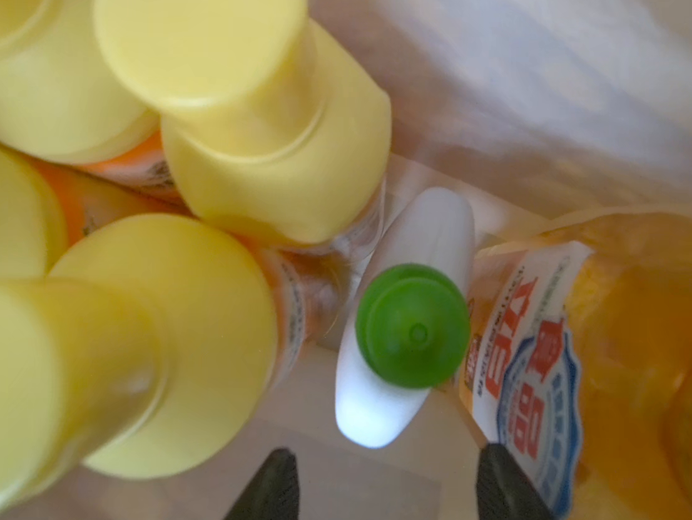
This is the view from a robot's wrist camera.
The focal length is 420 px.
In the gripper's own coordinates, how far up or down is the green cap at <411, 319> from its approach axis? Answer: Up 1.1 in
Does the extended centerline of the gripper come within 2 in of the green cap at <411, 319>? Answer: Yes
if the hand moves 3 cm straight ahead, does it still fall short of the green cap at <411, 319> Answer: No
